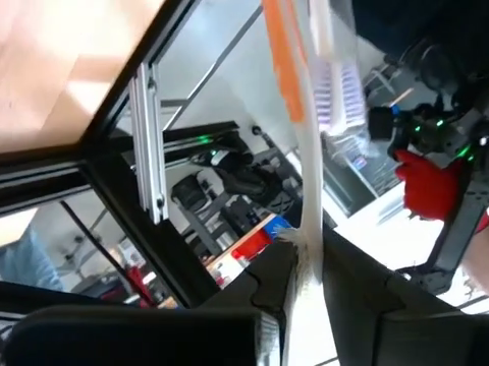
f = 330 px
Could you tell me how far to the left or right the white-and-orange toothbrush near (297,121) is from the fingers (cm)? Reply in plain English.
To be in line with the white-and-orange toothbrush near (297,121), the fingertips should slide 0.4 centimetres to the left.
wrist camera vertical offset from the gripper axis to the white-and-orange toothbrush near (297,121)
(in cm) Reply in plain English.
In the end effector frame, the vertical misalignment between the approach axis and the white-and-orange toothbrush near (297,121) is 4.0 centimetres up.
